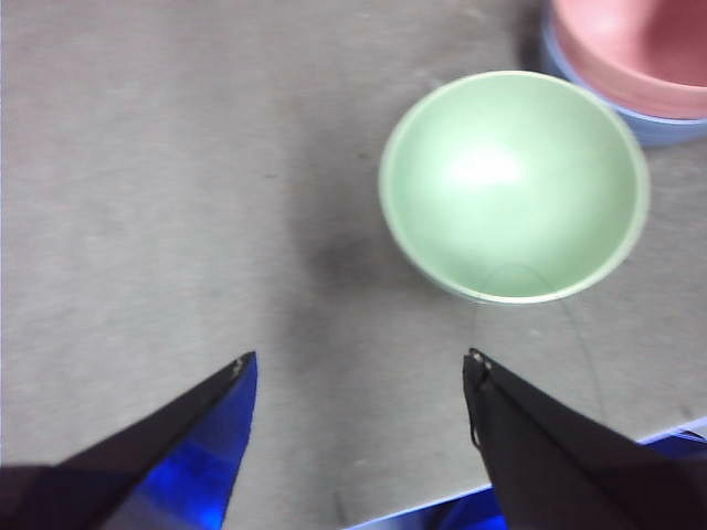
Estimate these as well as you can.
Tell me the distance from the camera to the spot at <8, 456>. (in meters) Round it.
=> Depth: 0.34 metres.
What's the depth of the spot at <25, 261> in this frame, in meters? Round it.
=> Depth: 0.39 metres.
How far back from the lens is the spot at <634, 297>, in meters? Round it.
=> The spot at <634, 297> sits about 0.34 metres away.
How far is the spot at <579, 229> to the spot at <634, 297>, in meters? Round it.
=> The distance is about 0.07 metres.
